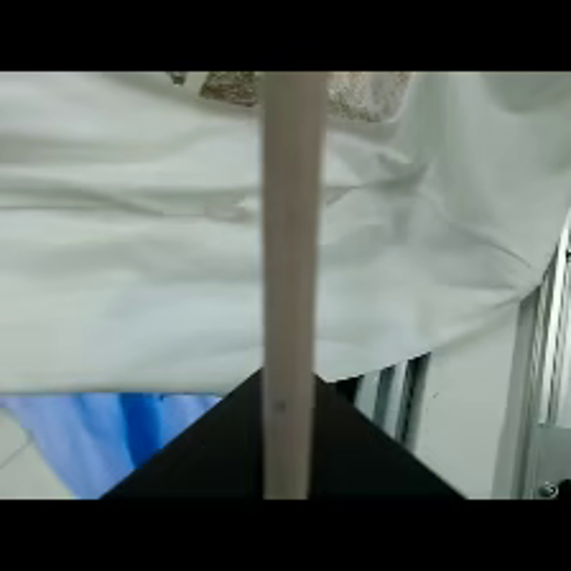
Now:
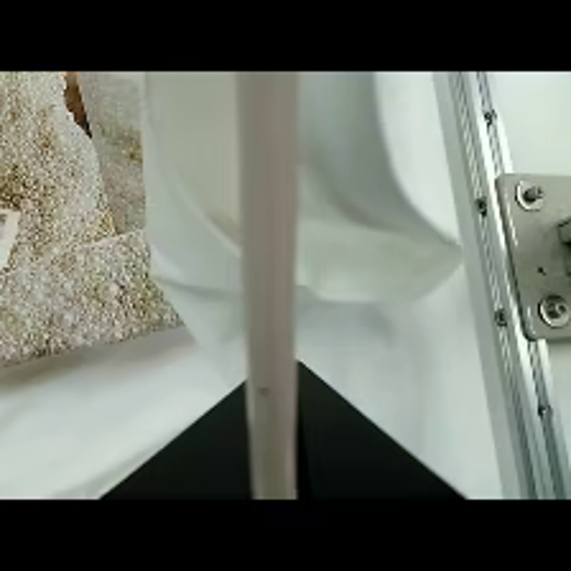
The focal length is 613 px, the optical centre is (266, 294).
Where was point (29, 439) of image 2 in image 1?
[189, 153]
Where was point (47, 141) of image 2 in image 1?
out of view
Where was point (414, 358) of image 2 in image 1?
[473, 191]
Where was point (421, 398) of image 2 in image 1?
[470, 222]
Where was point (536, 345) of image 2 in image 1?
out of view
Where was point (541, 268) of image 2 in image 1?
out of view
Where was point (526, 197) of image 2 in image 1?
out of view
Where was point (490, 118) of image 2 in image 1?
out of view
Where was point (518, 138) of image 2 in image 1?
out of view
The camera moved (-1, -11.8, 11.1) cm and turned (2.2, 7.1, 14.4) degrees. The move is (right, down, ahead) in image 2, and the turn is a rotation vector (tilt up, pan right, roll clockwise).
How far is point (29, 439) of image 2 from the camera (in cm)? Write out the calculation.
In image 1: (189, 153)
Lens distortion: small
Without the rotation = (189, 153) rotated by (-2.2, -7.1, -14.4) degrees = (81, 207)
Disparity in y = 207 - 439 = -232 px
Pixels from centre = 207 - 294 = -87 px
Depth = (focal length × move down - pixels from centre × move ahead) / disparity = (613 × (-11.8) - (-87) × 11.1) / (-232) = (-7233.4 - (-965.7)) / (-232) = -6267.7 / (-232) = 27.0 cm
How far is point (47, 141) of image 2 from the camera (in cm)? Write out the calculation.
In image 1: out of view, so can't triangulate
Estimated depth ≈ 30.1 cm
